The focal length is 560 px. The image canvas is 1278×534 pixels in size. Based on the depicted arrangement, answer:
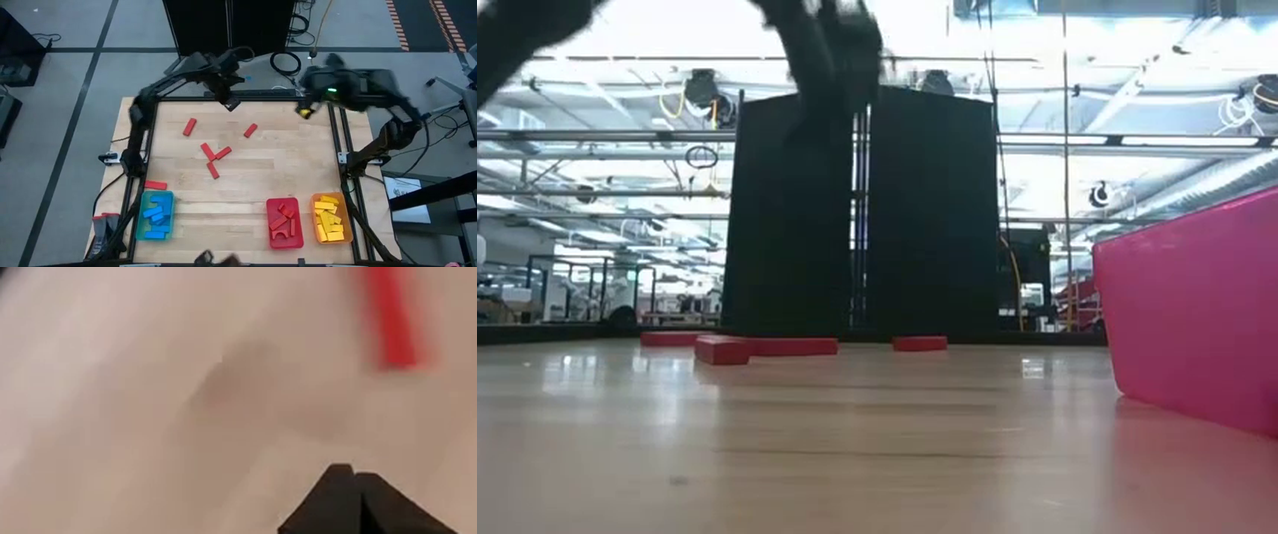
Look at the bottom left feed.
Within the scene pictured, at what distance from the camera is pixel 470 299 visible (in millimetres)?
302

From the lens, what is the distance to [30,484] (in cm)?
30.0

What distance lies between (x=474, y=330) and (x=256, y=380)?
0.127 meters

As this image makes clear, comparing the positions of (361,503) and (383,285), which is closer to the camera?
(361,503)

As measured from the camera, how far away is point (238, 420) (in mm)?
302

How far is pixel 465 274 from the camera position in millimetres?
301

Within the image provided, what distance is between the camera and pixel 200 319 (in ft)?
0.970

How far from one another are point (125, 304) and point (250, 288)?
64 mm

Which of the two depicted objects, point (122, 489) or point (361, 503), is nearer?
point (361, 503)

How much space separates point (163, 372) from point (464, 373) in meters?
0.166

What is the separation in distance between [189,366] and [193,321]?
0.077 ft

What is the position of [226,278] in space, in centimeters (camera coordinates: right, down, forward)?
(-0.5, -6.3, 29.4)

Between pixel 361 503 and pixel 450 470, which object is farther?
pixel 450 470

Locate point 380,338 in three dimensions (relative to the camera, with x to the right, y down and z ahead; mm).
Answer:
(78, -34, 302)

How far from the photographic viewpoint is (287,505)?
12.14 inches

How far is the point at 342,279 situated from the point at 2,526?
217 mm

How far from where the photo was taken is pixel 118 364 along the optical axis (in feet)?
0.971

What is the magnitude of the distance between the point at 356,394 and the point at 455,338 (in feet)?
0.213

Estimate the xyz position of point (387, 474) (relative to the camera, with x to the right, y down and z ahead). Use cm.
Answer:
(8.4, 4.2, 31.0)

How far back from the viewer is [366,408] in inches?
12.02

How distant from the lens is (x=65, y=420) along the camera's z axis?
29.7cm
